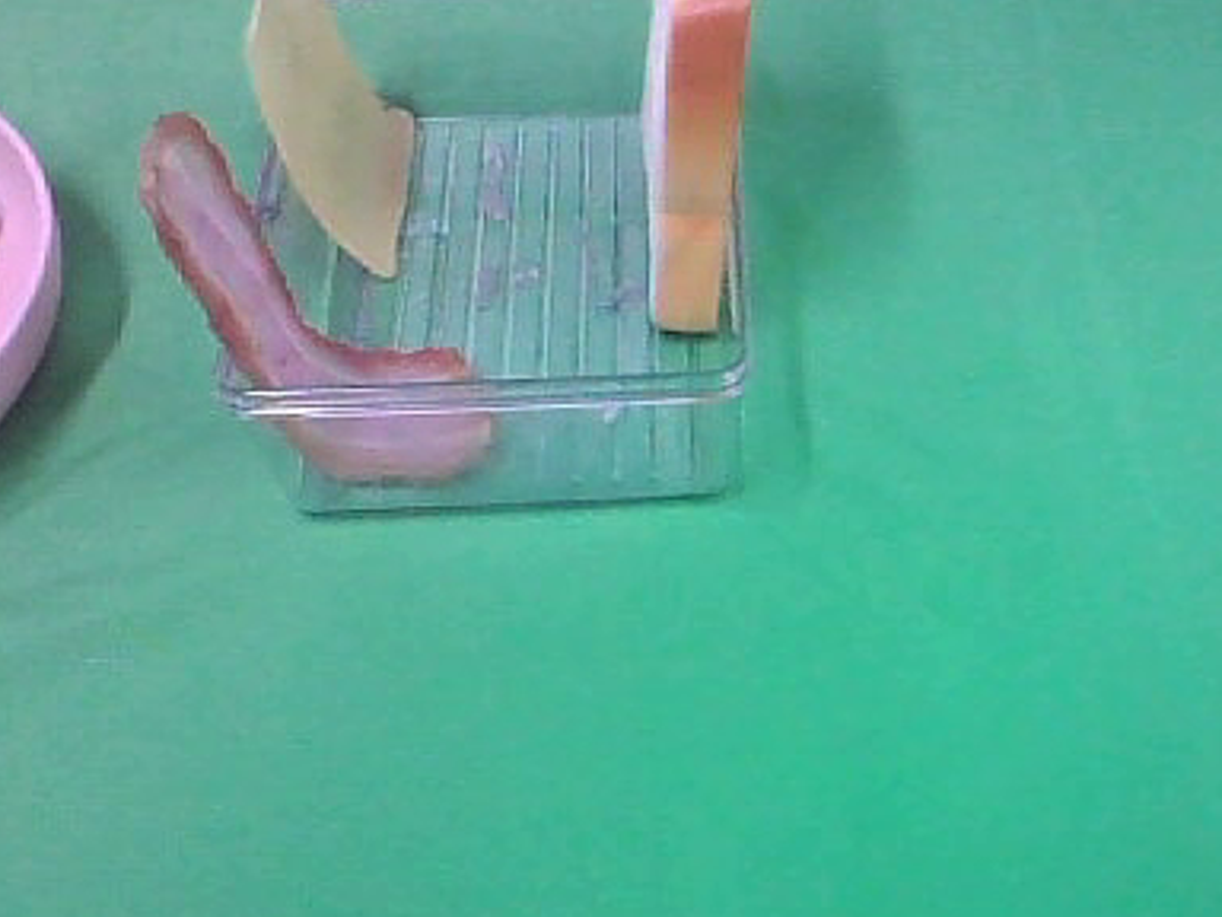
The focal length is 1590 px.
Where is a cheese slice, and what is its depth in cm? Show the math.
Location: (692, 103)
Edge pixels: (648, 155), (737, 163)
Size in the image = sqrt((737 - 648)^2 + (163 - 155)^2) = 89 px
Actual size ≈ 2.3 cm
Depth = focal length * actual size / size in the image = 1590 * 2.3 / 89 = 41.1 cm
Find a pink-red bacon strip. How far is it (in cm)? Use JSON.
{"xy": [205, 221], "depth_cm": 39.0}
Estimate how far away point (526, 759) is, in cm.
39.3
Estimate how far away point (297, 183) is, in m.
0.45
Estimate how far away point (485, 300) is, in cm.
48.3
